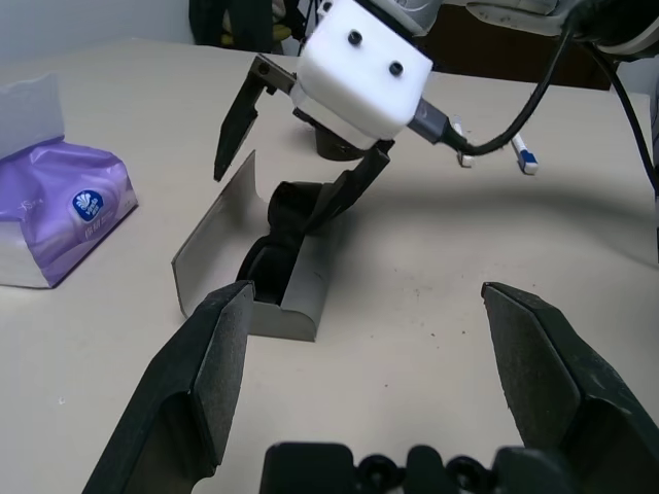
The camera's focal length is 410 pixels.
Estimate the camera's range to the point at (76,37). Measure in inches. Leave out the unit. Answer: 54.6
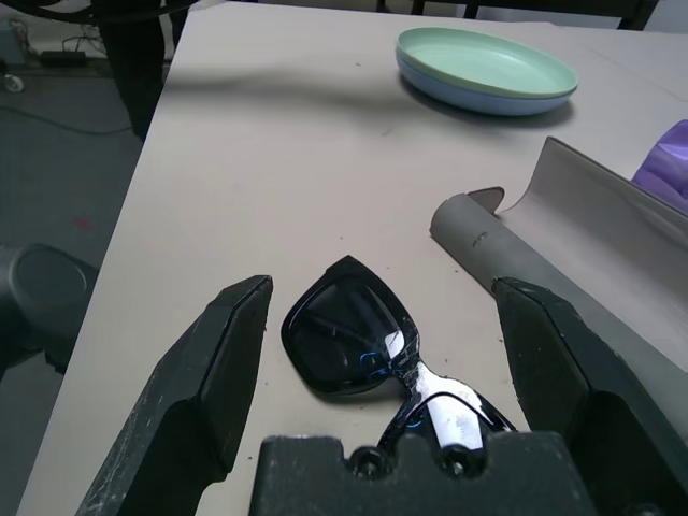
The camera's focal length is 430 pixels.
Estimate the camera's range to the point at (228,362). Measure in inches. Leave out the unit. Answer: 3.5
